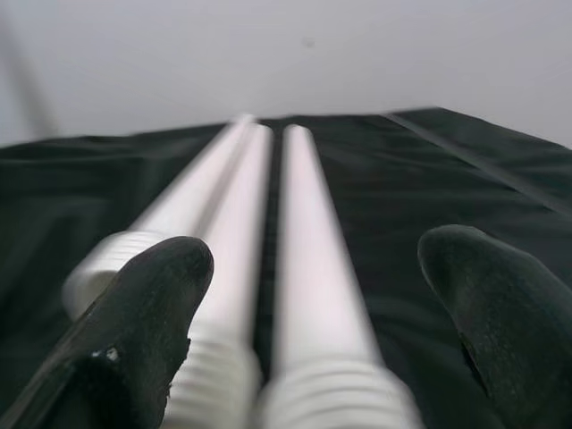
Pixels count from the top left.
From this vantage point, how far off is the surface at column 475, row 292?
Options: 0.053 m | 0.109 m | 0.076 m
0.076 m
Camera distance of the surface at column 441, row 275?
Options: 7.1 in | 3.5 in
3.5 in
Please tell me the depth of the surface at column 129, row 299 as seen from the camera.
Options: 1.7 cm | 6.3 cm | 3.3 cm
6.3 cm
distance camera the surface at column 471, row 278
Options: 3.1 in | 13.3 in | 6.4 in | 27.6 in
3.1 in
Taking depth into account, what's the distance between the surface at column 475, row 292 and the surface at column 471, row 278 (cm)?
0.3 cm
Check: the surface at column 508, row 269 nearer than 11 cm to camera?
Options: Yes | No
Yes
